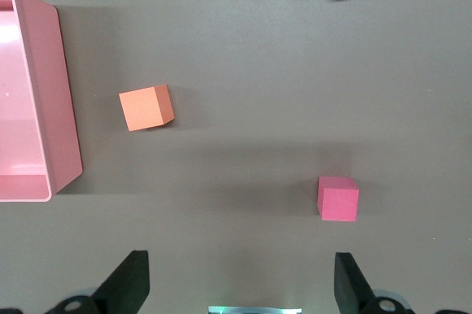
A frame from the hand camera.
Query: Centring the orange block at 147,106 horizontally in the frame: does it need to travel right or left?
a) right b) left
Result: a
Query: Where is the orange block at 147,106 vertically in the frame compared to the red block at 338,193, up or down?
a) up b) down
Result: a
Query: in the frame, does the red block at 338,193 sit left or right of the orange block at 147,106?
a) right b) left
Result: a
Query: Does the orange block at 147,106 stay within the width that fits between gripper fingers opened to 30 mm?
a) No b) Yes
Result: a
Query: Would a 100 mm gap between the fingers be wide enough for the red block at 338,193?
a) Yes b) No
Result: a
